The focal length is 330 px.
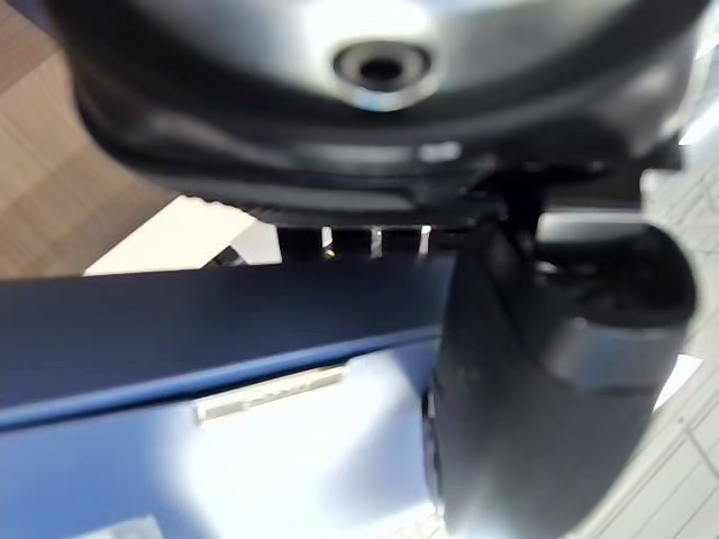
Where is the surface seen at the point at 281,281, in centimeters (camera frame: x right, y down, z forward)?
(-2.7, -0.3, 9.4)

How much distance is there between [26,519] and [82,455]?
0.023 metres

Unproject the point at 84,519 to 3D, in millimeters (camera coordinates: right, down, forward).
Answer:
(-70, 54, 80)

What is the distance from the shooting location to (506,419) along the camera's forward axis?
62 millimetres

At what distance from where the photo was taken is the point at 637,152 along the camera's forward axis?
0.048 meters

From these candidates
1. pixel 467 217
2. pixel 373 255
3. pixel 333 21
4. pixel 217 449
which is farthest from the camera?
pixel 373 255

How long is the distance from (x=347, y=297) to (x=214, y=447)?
50mm

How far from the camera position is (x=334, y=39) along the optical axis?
1.57 inches

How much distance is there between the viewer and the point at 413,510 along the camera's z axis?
0.379ft

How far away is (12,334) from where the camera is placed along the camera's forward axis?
73 mm

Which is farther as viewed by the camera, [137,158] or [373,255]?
[373,255]

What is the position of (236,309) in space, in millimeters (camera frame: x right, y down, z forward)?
(-36, 4, 86)

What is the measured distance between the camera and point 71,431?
70 millimetres

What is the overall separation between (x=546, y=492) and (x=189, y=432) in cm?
7.8

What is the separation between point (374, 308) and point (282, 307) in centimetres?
2.5

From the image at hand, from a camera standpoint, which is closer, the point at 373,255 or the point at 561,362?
the point at 561,362

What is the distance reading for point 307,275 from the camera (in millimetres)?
97

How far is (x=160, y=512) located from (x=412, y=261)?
9.6cm

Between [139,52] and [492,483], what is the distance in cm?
9.4

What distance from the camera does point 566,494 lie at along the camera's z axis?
0.215ft

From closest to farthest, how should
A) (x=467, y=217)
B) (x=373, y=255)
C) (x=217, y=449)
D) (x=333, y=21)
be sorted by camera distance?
(x=333, y=21)
(x=467, y=217)
(x=217, y=449)
(x=373, y=255)

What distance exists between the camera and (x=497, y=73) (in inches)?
1.66

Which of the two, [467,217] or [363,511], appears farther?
[363,511]
